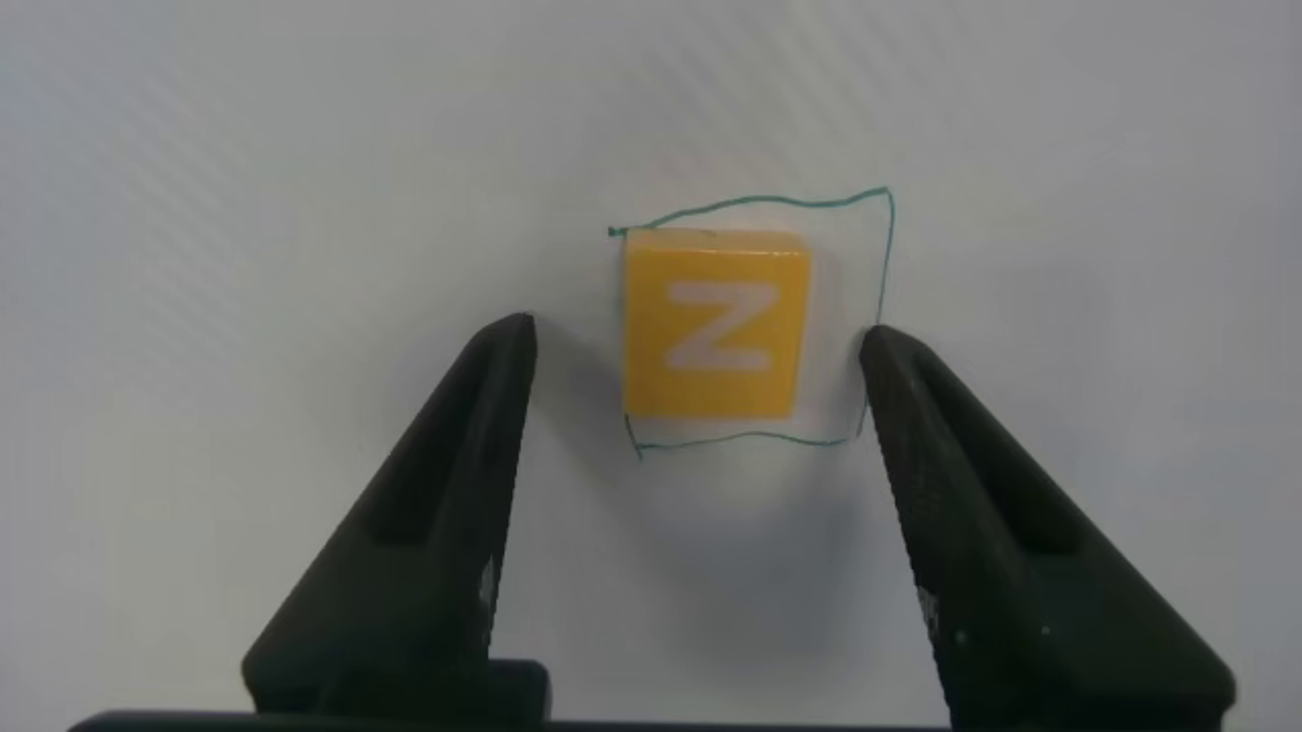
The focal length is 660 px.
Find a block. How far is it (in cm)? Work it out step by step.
Location: (717, 283)
Edges: (717, 230), (717, 417)
Span in pixels = 417 - 230 = 187 px
Physical span ~ 3.4 cm
Depth = focal length * physical span / span in pixels = 660 * 3.4 / 187 = 12.0 cm
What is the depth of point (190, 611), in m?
0.151
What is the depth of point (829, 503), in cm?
14.4
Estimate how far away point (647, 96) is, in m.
0.109
